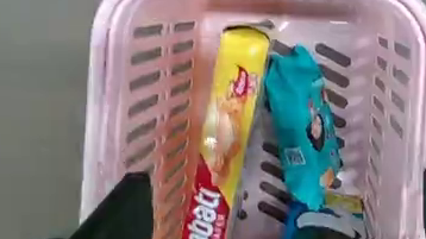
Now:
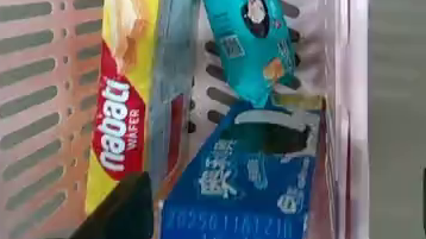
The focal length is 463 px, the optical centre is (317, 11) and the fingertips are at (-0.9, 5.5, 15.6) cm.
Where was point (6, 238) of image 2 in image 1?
out of view
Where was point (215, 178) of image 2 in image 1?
out of view
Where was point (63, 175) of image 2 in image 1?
out of view
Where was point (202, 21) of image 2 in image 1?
[264, 126]
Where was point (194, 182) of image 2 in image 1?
out of view
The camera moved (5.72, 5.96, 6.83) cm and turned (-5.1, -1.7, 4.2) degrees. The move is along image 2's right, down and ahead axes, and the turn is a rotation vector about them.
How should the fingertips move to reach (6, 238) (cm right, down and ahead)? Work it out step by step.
In image 1: out of view, so can't triangulate
Depth by eye: about 23.7 cm
Right of the camera: about -16.1 cm
Down from the camera: about 11.8 cm
From the fingertips = (right, down, depth) - fingertips = (-16.1, 11.8, 23.7) - (-0.9, 5.5, 15.6) = (-15.2, 6.3, 8.1) cm
Between the fingers? no
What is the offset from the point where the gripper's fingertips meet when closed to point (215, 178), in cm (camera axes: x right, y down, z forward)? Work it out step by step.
In image 1: out of view, so can't triangulate
Depth by eye: about 20.4 cm
Right of the camera = (x - centre x) * depth / focal length = (215 - 317) * 20.4 / 463 = -4.5 cm
Down from the camera = (y - centre y) * depth / focal length = (178 - 11) * 20.4 / 463 = 7.4 cm
From the fingertips = (right, down, depth) - fingertips = (-4.5, 7.4, 20.4) - (-0.9, 5.5, 15.6) = (-3.6, 1.9, 4.8) cm
Between the fingers? no
